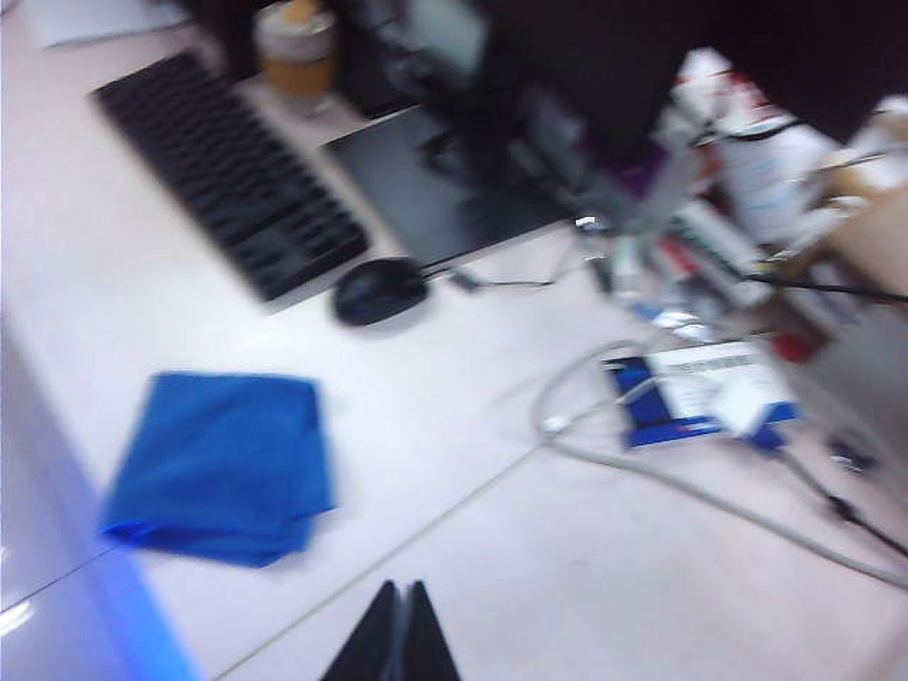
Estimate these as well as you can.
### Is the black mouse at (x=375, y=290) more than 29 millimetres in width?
Yes

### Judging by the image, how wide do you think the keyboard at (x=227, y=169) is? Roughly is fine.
137 millimetres

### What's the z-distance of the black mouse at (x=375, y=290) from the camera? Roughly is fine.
654 millimetres

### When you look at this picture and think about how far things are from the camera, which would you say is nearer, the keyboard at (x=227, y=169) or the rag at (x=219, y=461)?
The rag

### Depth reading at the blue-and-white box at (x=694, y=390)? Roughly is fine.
657 millimetres

